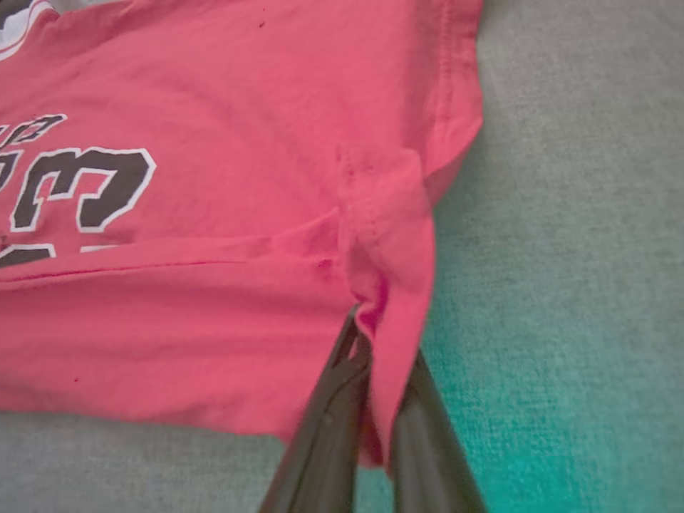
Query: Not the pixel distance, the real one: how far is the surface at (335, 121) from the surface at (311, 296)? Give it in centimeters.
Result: 7.6 cm
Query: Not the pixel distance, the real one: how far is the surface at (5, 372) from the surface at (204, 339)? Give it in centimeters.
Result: 8.2 cm
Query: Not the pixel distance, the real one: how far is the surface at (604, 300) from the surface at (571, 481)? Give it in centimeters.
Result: 5.2 cm
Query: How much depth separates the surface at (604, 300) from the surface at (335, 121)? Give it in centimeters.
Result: 5.0 cm
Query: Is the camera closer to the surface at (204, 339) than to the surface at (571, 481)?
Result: No
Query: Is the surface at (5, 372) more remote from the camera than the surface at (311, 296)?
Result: Yes
